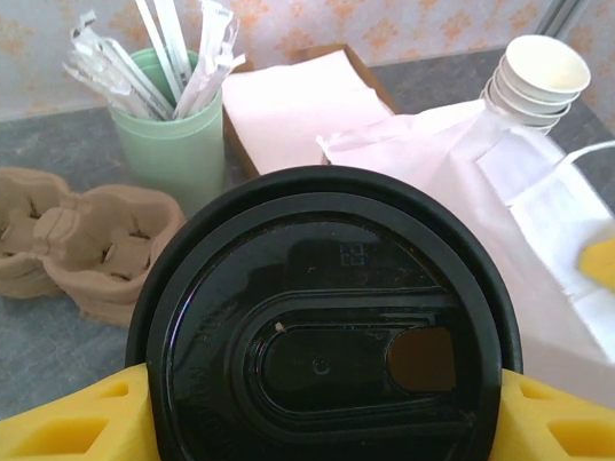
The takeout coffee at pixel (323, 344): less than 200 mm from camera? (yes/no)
Yes

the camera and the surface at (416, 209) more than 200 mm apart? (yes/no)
No

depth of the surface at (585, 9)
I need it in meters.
I'd say 0.75 m.

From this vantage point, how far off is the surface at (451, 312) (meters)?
I'd estimate 0.09 m.

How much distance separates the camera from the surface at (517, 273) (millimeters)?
Around 265 mm.

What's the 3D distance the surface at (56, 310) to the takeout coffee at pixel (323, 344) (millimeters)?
I'd say 452 mm.

